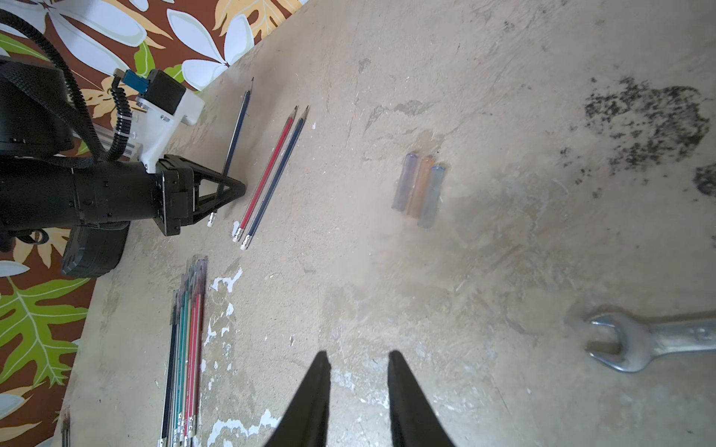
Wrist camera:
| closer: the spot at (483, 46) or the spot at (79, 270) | spot at (483, 46) |
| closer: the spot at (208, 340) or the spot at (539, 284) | spot at (539, 284) |
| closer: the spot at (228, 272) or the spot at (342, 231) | spot at (342, 231) |
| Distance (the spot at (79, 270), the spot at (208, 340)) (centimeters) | 44.7 |
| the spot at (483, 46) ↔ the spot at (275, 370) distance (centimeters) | 33.4 |
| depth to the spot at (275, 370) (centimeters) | 24.7 |
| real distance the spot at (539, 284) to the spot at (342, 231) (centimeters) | 15.6 |
